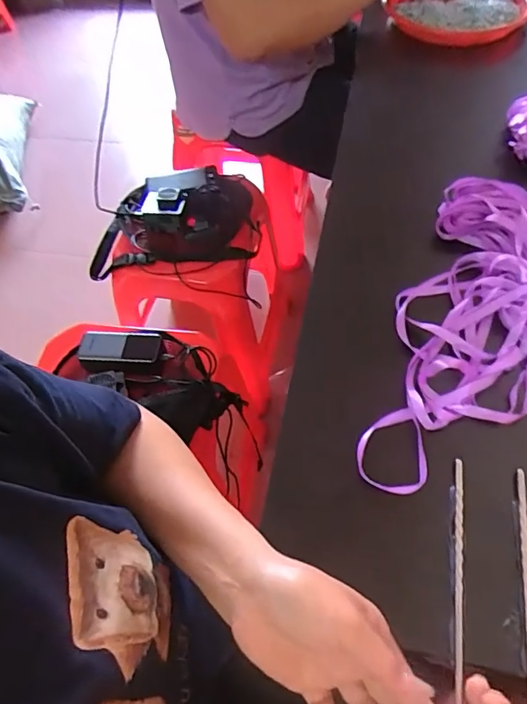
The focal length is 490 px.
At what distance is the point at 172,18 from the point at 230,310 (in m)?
0.584

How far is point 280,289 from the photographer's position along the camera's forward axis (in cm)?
146.6

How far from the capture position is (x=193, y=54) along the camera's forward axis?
1.026m

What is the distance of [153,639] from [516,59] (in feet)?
3.224

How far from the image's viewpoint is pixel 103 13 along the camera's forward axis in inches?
87.06

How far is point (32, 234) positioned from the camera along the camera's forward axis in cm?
179.8

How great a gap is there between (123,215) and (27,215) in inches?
40.01

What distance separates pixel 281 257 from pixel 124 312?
2.295ft

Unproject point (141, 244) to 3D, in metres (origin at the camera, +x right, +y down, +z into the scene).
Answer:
(-0.246, -0.218, 1.000)

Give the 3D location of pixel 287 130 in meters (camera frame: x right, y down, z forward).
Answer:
(0.056, -0.515, 1.155)

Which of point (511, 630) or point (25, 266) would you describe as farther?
point (25, 266)

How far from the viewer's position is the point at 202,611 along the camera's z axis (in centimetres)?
43.6

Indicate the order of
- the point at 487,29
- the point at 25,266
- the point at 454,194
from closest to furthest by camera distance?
the point at 454,194 → the point at 487,29 → the point at 25,266

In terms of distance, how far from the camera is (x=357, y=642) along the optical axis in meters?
0.293

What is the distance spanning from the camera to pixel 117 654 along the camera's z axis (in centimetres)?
28.5

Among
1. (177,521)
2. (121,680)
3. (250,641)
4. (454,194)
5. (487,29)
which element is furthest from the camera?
(487,29)

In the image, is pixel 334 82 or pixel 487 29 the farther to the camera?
pixel 334 82

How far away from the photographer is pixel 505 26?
80.8 cm

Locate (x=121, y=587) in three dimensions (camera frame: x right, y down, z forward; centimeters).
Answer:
(-8.9, 14.8, 31.2)

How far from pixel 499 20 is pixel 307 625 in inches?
37.54

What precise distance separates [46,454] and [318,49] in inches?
43.28

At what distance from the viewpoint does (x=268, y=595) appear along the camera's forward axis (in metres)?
0.309

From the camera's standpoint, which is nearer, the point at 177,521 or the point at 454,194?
the point at 177,521
